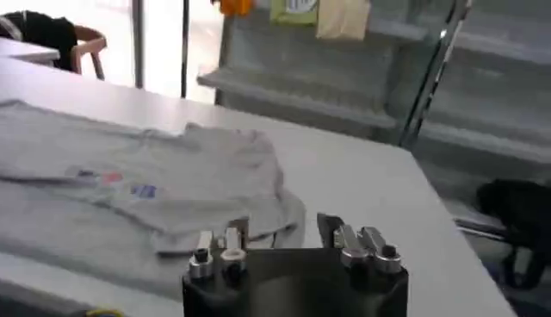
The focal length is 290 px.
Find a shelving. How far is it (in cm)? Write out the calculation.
Location: (322, 99)
Endpoints: (207, 73), (386, 114)
Size in pixels = √((386 − 207)² + (114 − 73)²) = 184 px
Real size ≈ 86.3 cm
Depth = focal length × real size ÷ size in pixels = 290 × 86.3 ÷ 184 = 136.0 cm
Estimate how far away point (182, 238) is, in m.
0.329
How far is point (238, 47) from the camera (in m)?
1.554
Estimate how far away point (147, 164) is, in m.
0.456
